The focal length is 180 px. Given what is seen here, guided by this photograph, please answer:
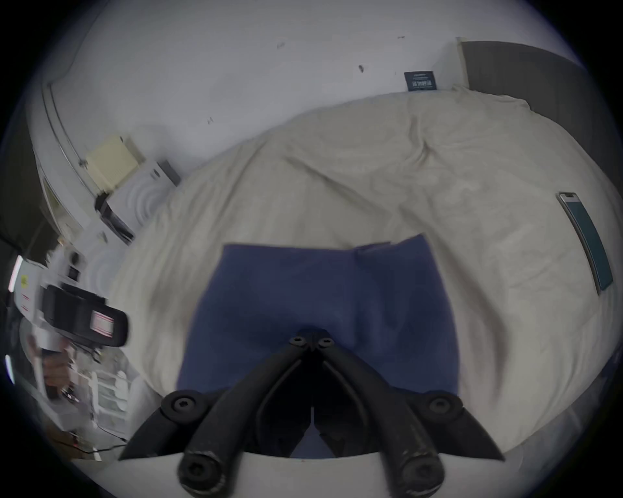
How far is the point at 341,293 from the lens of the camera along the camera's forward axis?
14.3 centimetres

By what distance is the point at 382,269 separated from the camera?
142mm

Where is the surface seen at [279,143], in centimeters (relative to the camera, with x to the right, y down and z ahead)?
(-10.0, -33.1, 51.5)

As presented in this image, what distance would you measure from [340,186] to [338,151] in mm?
123

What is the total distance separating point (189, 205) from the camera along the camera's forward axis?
1.639ft

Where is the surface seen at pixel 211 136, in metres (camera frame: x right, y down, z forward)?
(-0.703, -0.792, 1.009)

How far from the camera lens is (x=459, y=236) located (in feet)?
0.468

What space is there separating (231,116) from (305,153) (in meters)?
0.961

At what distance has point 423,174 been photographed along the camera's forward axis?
0.208 meters

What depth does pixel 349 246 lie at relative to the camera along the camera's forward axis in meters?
0.188

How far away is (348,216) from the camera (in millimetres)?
216

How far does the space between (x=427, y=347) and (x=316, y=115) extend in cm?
86.6

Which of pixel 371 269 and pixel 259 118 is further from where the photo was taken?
pixel 259 118

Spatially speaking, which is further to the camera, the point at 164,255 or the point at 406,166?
the point at 164,255

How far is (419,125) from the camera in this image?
286mm

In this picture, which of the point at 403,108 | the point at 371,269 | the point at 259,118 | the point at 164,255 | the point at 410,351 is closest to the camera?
the point at 410,351

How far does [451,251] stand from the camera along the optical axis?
137mm

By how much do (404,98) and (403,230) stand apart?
71.5 cm

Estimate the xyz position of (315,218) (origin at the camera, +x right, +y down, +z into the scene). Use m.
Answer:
(0.005, -0.040, 0.235)

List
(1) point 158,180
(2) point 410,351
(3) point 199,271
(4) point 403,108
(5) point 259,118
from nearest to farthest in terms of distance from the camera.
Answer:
1. (2) point 410,351
2. (3) point 199,271
3. (4) point 403,108
4. (5) point 259,118
5. (1) point 158,180

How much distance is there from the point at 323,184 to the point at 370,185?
7.7cm

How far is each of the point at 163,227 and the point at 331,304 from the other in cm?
67.5
